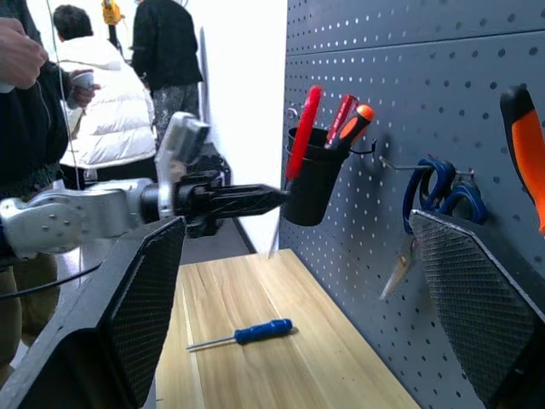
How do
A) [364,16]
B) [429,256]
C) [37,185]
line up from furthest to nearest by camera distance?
1. [37,185]
2. [364,16]
3. [429,256]

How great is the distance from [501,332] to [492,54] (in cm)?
27.0

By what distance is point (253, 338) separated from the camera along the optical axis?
0.480m

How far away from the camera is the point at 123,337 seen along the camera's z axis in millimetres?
63

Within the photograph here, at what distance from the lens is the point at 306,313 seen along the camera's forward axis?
1.767 ft

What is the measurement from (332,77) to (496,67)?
265mm

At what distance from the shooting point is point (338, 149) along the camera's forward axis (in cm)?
37.7

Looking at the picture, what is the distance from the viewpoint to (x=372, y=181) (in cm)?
42.8

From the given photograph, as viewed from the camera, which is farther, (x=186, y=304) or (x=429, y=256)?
(x=186, y=304)

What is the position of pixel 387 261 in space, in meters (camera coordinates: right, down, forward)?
(0.149, 0.073, 0.412)

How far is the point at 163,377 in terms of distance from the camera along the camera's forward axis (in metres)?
0.424

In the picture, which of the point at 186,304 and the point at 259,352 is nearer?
the point at 259,352

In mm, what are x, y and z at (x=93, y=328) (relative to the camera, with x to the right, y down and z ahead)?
(-30, 22, 56)

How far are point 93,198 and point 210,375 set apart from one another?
0.885 feet

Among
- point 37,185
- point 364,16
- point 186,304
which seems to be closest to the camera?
point 364,16

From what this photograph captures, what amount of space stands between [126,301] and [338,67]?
1.569 feet

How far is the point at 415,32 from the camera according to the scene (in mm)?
329

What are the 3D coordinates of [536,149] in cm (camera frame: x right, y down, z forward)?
(13.4, -2.6, 16.5)

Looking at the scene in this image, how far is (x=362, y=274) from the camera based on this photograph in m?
0.476

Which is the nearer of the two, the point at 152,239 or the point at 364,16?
the point at 152,239

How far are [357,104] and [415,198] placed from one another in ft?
0.444

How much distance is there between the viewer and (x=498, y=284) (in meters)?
0.067

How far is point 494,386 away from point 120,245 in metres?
0.086
